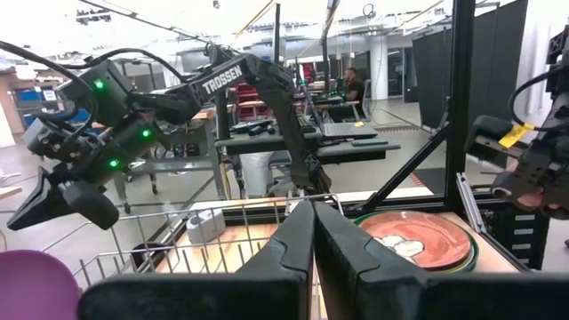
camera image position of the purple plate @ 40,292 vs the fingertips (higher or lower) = lower
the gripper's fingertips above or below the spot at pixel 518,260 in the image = above
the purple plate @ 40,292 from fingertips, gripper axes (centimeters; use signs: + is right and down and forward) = (-31.2, +21.2, +17.6)
